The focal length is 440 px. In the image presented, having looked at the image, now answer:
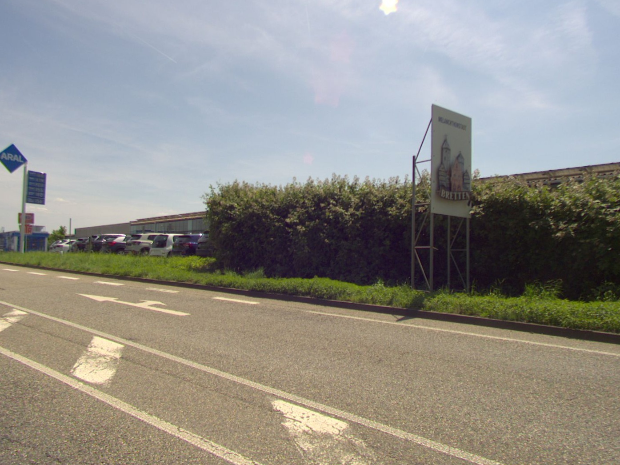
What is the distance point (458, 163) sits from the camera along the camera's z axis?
10172mm

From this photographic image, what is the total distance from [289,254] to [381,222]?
3180mm

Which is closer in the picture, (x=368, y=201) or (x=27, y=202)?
(x=368, y=201)

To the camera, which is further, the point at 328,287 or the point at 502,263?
the point at 502,263

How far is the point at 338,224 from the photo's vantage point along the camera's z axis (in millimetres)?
12751

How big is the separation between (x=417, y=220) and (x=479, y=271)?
1.94 metres

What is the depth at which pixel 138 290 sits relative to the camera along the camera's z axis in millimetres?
12980

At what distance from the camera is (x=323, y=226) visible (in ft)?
42.3

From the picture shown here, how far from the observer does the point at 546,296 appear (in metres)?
9.55

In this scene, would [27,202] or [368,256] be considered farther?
[27,202]

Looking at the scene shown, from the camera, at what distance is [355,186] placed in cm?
1359

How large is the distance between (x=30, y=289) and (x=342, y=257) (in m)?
9.63

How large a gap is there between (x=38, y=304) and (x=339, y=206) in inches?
323

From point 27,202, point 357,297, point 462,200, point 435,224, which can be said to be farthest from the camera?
point 27,202

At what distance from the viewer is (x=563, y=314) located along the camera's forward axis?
6.96m

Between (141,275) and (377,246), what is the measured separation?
26.2 ft

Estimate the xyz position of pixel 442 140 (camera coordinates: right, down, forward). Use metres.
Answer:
(2.90, -1.97, 9.90)

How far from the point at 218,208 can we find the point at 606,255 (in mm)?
11879

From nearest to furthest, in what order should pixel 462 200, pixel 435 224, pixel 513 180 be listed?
pixel 462 200 → pixel 435 224 → pixel 513 180

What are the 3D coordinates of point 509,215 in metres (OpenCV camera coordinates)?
(4.65, -0.39, 10.69)

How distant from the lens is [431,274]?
463 inches

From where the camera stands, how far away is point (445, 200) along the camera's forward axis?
31.8 feet

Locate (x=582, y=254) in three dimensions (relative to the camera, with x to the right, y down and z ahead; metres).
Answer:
(5.40, 0.41, 9.21)
